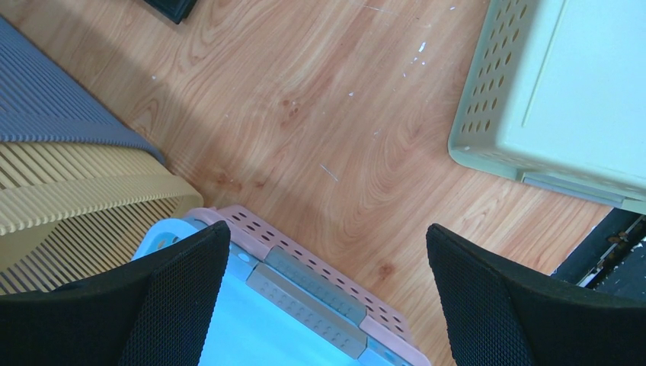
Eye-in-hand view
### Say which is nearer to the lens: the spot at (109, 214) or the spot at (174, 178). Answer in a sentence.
The nearer one is the spot at (174, 178).

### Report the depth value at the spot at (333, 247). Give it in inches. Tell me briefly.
12.0 inches or so.

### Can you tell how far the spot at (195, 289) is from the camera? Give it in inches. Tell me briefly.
About 4.3 inches from the camera.

